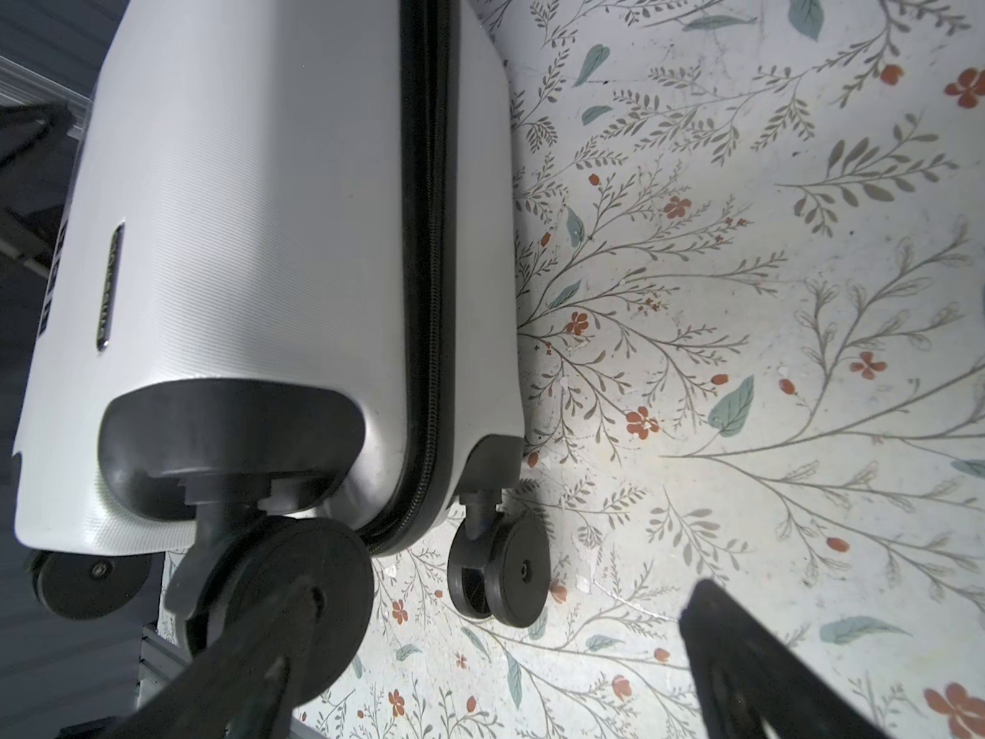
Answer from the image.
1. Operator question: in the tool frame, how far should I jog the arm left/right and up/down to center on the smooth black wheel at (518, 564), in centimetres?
The sideways and vertical offset from the gripper's axis to the smooth black wheel at (518, 564) is 1.3cm right and 11.8cm down.
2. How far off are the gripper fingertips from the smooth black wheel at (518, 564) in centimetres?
The smooth black wheel at (518, 564) is located 16.0cm from the end effector's fingertips.
